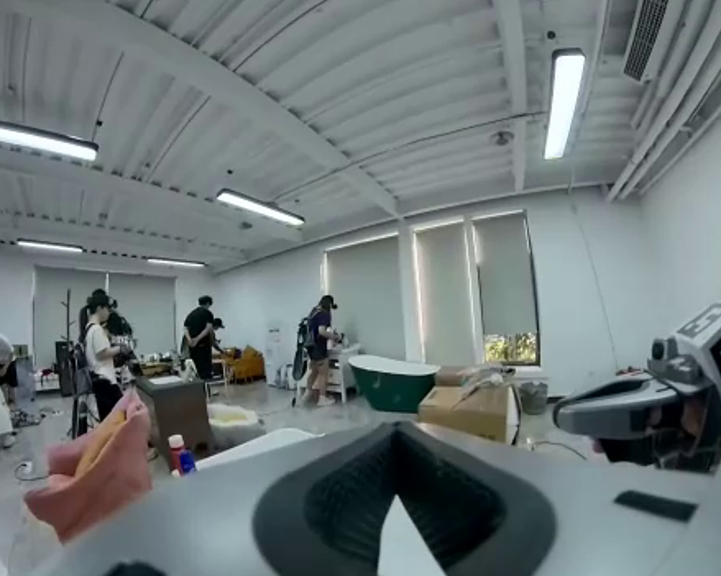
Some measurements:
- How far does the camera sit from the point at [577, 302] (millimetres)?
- 2412 mm.
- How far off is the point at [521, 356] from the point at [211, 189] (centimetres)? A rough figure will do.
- 460 cm.
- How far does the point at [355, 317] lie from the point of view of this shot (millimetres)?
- 4238 mm.
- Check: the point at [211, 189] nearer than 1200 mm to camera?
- No.
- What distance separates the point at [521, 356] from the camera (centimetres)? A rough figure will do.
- 285 cm.
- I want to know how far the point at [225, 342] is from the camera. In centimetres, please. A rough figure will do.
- 605 cm.
